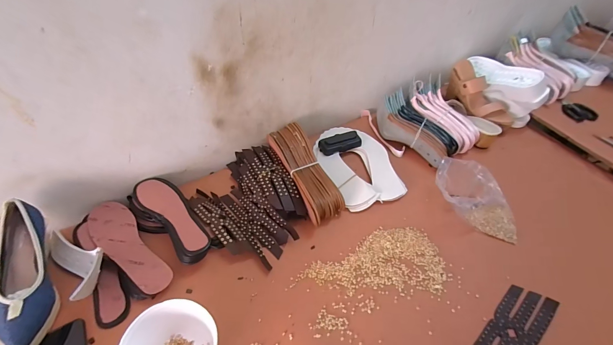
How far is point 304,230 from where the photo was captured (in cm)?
60.1

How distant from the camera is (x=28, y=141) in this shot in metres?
0.461

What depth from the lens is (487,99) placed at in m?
0.842

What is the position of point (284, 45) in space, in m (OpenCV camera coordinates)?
(-0.043, -0.255, 0.586)

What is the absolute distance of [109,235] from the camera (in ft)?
1.810

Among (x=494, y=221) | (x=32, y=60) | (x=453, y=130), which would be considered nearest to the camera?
(x=32, y=60)

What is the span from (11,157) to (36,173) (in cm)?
4.6

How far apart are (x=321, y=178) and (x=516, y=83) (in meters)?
0.584

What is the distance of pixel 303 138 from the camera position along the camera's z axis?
0.669 metres

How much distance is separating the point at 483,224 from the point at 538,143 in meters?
0.340

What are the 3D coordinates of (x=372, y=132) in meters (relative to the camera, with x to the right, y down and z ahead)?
(0.181, -0.109, 0.803)

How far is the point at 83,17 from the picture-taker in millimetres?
404

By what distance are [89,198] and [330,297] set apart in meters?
0.503

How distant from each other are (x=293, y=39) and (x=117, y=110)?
351 millimetres

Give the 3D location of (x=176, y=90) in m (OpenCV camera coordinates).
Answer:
(-0.239, -0.150, 0.534)

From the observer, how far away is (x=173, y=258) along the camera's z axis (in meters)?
0.527

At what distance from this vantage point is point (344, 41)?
2.139 ft

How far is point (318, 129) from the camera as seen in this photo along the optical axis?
785 mm

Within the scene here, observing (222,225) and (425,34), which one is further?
(425,34)

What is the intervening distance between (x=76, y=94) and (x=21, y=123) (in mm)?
87

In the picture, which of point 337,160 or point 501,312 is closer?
point 501,312

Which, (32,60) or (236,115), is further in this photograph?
(236,115)

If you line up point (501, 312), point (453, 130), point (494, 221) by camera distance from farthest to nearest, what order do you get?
point (453, 130) → point (494, 221) → point (501, 312)
